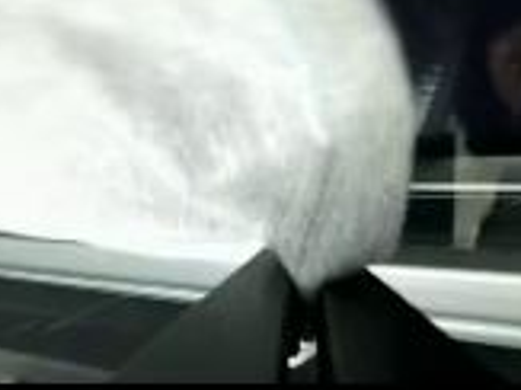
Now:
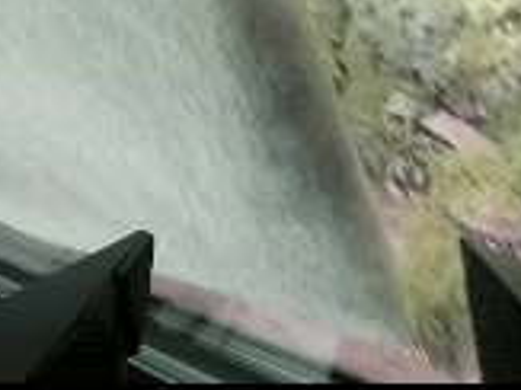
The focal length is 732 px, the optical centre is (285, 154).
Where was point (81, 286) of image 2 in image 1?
on the gripper
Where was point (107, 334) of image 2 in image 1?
on the gripper
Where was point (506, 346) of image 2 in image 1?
on the gripper
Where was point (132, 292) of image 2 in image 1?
on the gripper
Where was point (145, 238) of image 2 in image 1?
on the gripper
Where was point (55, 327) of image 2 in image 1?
on the gripper
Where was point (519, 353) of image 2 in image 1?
on the gripper
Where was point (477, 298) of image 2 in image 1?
on the gripper
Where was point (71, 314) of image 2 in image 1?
on the gripper
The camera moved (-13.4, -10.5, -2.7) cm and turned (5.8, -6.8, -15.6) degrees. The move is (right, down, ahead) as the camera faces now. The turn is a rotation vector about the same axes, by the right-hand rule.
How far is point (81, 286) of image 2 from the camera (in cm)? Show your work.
Same point in image 1: it moves with the camera, so can't triangulate
Depth: about 13.3 cm
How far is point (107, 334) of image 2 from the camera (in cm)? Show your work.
Same point in image 1: it moves with the camera, so can't triangulate
Depth: about 14.1 cm
